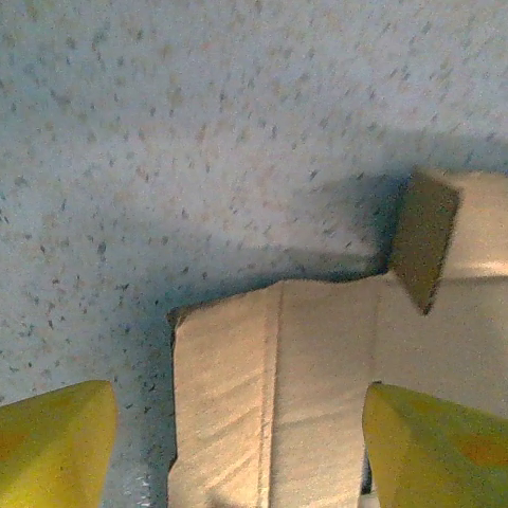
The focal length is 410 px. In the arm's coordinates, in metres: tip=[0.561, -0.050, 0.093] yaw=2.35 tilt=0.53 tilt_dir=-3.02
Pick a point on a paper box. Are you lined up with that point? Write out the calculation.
Paper box: at (318, 370)
Where the gripper would land: (176, 328)
Gap right in the image ≈ 0.064 m
Gap up in the image ≈ -0.024 m
Image right, in the arm's axes = (cos(yaw), sin(yaw)) = (cos(2.35), sin(2.35)) = (-0.703, 0.711)
Image up, in the arm's axes = (-sin(yaw), cos(yaw)) = (-0.711, -0.703)
Move = gap right × image right + gap up × image up = 0.064 × (-0.703, 0.711) + (-0.024) × (-0.711, -0.703) = (-0.028, 0.062) m
Target = tip + move = (0.561, -0.050) + (-0.028, 0.062) = (0.533, 0.012) m
Distance to move = √((-0.028)² + 0.062²) = 0.068 m
Lined up (within 0.02 m)? 0.068 ≥ 0.02, so no
